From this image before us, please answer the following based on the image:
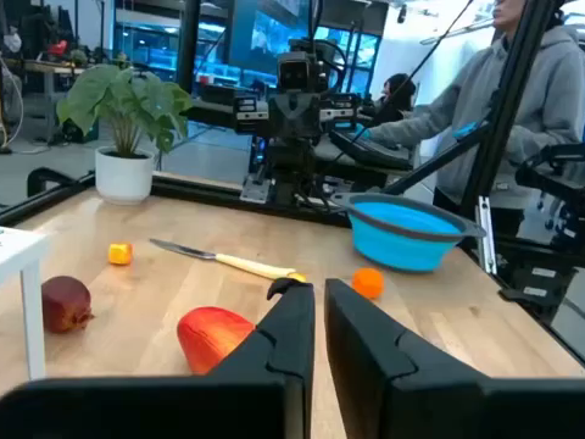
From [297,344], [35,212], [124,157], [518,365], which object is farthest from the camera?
[124,157]

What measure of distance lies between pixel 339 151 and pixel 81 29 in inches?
172.43

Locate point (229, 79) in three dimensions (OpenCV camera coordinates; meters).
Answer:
(-0.198, -0.438, 1.235)

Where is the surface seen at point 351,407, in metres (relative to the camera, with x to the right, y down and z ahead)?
(0.012, 0.038, 0.080)

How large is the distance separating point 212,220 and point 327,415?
0.433 meters

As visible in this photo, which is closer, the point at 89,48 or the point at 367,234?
the point at 367,234

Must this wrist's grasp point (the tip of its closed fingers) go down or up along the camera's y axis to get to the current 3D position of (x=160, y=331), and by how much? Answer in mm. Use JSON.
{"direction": "down", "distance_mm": 87}

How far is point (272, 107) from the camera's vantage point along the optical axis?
575 mm

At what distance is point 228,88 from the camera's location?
1.244 m

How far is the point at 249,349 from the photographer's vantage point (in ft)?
0.220

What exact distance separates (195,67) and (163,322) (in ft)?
3.481

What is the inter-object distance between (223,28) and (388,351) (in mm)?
1203

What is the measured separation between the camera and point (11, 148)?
3.966m

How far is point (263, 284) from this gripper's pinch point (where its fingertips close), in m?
0.396

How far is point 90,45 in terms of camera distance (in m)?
4.367

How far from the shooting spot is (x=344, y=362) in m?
0.084

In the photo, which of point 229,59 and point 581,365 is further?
point 229,59

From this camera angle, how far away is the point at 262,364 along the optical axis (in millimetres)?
62

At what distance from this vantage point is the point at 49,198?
0.608 m

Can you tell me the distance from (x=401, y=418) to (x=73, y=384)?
0.139ft

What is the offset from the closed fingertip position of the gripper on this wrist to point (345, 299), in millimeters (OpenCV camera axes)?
(6, -2, -19)

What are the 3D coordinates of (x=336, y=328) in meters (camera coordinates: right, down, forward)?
(0.010, 0.024, 0.088)

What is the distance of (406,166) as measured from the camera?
1106 mm

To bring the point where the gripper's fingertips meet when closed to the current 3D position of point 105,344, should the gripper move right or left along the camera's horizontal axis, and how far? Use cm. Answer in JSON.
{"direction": "left", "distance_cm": 17.3}

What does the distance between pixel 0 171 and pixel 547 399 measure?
4.163 metres

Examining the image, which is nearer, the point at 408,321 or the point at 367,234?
the point at 408,321

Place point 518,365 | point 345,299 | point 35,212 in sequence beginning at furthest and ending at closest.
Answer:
1. point 35,212
2. point 518,365
3. point 345,299
